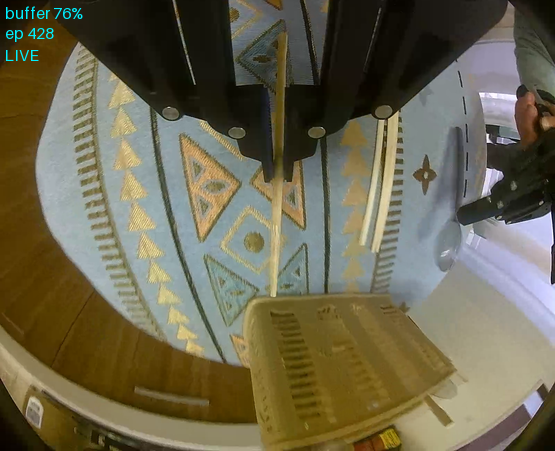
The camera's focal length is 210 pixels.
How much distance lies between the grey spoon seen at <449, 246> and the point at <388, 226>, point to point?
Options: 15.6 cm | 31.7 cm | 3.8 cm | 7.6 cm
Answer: 15.6 cm
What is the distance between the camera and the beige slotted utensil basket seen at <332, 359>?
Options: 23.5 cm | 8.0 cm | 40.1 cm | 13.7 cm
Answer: 13.7 cm
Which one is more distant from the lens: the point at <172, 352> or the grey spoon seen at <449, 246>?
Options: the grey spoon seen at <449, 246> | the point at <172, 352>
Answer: the point at <172, 352>
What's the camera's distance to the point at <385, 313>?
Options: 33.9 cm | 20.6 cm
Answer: 20.6 cm
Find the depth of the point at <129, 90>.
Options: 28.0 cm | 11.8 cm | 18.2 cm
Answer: 11.8 cm
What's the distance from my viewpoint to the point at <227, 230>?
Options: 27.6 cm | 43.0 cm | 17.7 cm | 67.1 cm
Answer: 17.7 cm
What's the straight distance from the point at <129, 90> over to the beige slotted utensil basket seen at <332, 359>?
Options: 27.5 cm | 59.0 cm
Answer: 27.5 cm
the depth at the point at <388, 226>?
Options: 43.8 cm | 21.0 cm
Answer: 21.0 cm
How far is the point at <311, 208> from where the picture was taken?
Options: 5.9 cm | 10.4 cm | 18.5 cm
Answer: 18.5 cm
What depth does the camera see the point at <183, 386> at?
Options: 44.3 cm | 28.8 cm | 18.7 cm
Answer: 28.8 cm
